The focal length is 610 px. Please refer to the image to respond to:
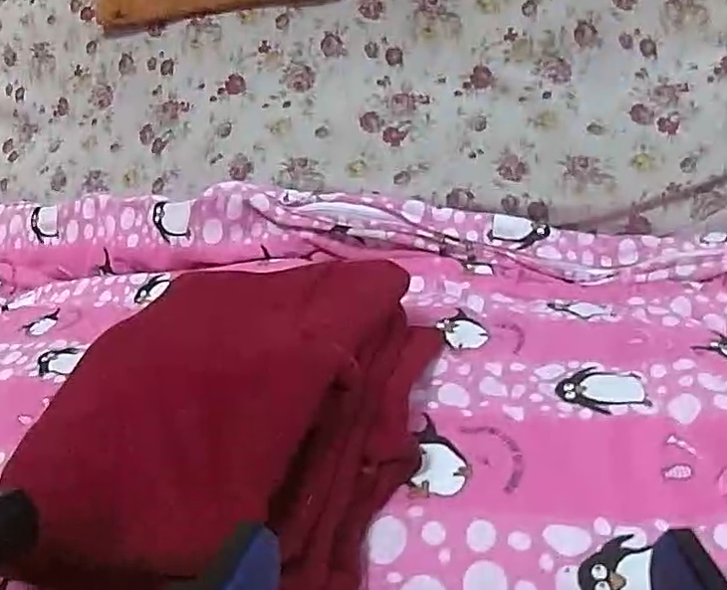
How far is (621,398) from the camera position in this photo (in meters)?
0.291

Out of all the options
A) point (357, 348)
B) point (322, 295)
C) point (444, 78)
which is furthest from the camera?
point (444, 78)

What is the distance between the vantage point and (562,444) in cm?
26.6

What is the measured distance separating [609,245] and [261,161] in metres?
0.332

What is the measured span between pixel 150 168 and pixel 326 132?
0.196m

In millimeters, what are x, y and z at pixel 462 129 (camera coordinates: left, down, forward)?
(-87, -154, 543)

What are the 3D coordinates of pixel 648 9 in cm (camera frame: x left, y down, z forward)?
(-26.7, -29.5, 51.1)

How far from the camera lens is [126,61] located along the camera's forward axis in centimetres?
64.9

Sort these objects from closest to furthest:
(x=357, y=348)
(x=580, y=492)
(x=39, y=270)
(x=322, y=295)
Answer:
(x=580, y=492), (x=357, y=348), (x=322, y=295), (x=39, y=270)

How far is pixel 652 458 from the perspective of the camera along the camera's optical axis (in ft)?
0.796

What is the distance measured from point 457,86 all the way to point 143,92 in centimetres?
35.0

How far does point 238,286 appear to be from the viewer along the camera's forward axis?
0.383 meters

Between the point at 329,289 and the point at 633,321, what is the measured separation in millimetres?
212

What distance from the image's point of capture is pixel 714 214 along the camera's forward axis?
465 millimetres

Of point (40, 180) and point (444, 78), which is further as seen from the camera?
point (40, 180)

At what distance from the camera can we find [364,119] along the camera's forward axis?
0.569 m

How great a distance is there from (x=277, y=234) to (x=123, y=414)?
1.016 feet

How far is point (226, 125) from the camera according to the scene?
0.608 metres

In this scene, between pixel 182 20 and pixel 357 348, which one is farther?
pixel 182 20

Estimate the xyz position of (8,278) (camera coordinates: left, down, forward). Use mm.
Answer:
(419, -32, 630)

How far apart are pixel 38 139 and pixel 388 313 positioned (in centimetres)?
61.0

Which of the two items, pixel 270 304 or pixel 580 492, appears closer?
pixel 580 492

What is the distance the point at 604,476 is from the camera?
24.0 centimetres
